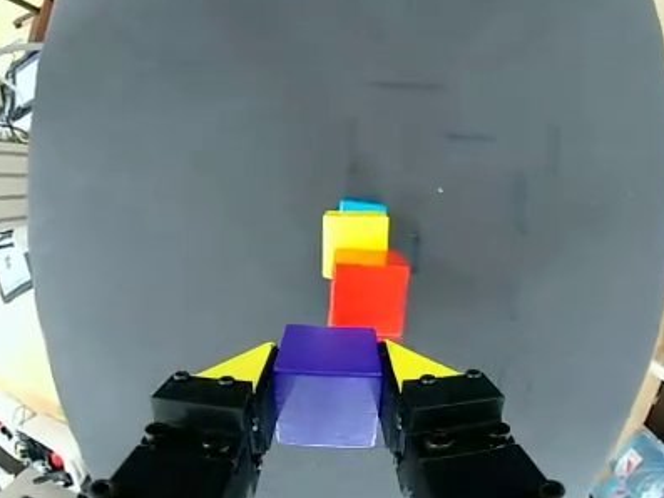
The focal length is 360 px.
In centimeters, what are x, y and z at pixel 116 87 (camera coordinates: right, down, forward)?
(-18.9, -13.5, 24.1)

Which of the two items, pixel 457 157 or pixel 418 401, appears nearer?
pixel 418 401

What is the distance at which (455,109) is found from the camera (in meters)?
0.231

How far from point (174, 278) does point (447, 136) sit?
0.776ft

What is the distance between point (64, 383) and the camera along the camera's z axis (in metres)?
0.303

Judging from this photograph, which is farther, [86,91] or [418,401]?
[86,91]

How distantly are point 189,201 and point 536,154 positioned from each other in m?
0.269

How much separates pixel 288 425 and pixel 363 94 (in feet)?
0.706

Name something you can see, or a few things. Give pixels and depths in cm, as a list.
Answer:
- red cubes [367,291]: 13.7 cm
- purple cube [326,385]: 9.4 cm

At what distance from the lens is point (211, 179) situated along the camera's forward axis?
0.250 metres

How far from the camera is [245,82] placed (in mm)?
236

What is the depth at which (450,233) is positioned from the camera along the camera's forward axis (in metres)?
0.247

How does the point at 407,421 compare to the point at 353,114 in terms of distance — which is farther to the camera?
the point at 353,114

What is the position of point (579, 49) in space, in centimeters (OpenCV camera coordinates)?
(21.3, -16.7, 21.2)

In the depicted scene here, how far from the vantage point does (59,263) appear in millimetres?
274

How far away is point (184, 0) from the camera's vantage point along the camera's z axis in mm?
225

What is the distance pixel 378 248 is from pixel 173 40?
237 mm

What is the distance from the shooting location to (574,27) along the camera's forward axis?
208 mm
